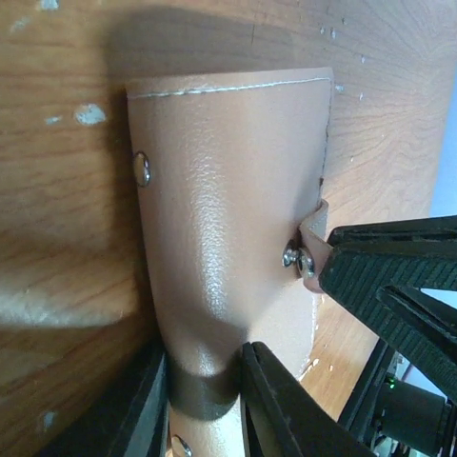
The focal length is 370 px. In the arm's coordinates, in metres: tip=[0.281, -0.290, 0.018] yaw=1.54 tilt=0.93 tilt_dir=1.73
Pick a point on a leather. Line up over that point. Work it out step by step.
Leather: pixel (232, 143)
Going straight down, the gripper lands at: (202, 365)
Gap right in the picture: about 0.004 m
Gap up in the picture: about 0.055 m
Picture right, in the arm's axes = (cos(yaw), sin(yaw)) = (cos(1.54), sin(1.54)) = (0.031, 1.000)
Picture up, in the arm's axes = (-sin(yaw), cos(yaw)) = (-1.000, 0.031)
Move = gap right * picture right + gap up * picture up = 0.004 * (0.031, 1.000) + 0.055 * (-1.000, 0.031) = (-0.055, 0.006) m
Target = tip + move = (0.281, -0.290) + (-0.055, 0.006) = (0.226, -0.284) m
Length of the move = sqrt((-0.055)^2 + 0.006^2) = 0.055 m
Lined up already (within 0.02 m)? 0.055 >= 0.02, so no
